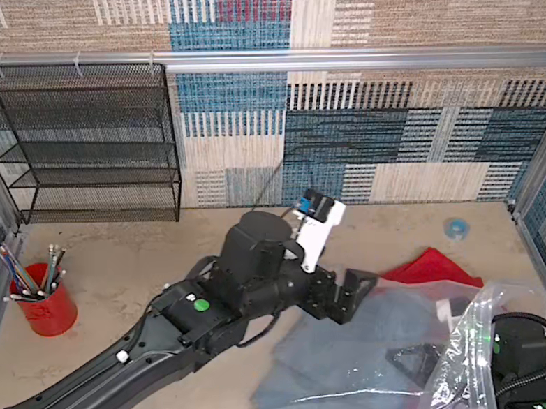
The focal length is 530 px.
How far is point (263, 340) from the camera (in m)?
0.66
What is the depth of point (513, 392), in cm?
65.7
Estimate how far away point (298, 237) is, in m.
0.62
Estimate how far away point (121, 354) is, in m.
0.48
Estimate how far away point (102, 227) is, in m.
1.21
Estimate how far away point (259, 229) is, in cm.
54.9
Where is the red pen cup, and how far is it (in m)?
(53, 313), 0.983 m
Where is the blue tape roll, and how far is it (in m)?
(456, 228), 1.188 m
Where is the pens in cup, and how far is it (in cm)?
(28, 292), 89.3 cm
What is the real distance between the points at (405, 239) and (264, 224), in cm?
71.3
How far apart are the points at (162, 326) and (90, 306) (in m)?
0.60
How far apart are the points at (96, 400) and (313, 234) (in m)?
0.30
